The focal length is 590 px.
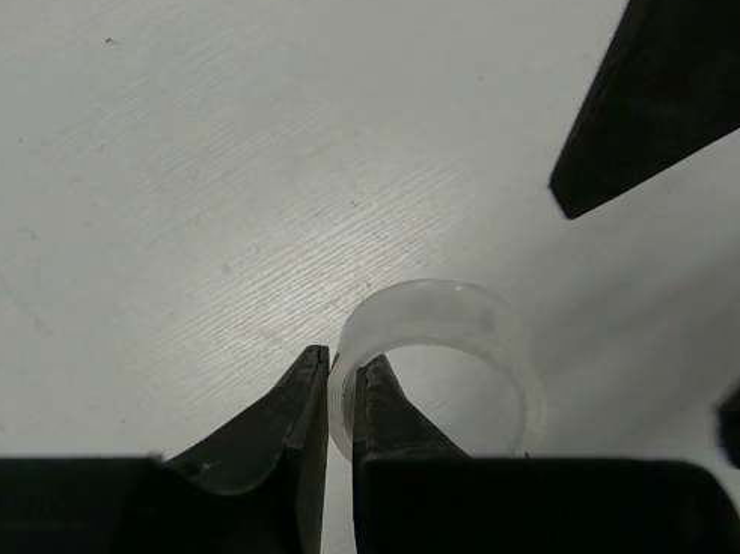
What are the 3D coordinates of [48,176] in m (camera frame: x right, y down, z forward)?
(-0.209, -0.065, 0.383)

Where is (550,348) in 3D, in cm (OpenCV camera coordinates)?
(11.0, 4.4, 35.8)

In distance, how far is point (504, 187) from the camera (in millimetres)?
378

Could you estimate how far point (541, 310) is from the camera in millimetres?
363

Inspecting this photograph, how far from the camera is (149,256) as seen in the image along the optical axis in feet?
1.223

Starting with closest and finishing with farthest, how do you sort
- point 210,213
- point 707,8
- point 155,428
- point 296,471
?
point 296,471, point 707,8, point 155,428, point 210,213

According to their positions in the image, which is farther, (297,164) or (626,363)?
(297,164)

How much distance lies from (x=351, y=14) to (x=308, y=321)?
0.686 ft

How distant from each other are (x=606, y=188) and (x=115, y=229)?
1.040 feet

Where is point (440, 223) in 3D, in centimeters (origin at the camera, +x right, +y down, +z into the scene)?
(4.5, -3.3, 37.4)

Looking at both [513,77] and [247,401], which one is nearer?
[247,401]

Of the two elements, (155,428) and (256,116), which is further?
(256,116)

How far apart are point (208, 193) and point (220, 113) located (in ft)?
0.179

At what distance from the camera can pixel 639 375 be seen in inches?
13.96

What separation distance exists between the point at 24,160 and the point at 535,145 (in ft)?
1.091

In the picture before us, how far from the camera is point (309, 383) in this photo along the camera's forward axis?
4.51 inches

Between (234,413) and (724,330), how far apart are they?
11.90 inches

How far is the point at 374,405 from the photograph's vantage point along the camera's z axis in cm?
10.1

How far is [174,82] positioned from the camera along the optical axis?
0.394 metres

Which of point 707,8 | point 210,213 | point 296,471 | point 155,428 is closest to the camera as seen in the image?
point 296,471

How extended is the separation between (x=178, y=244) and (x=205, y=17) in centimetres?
15.8

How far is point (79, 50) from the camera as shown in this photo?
40.0 cm

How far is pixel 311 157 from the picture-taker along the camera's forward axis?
38.3 cm
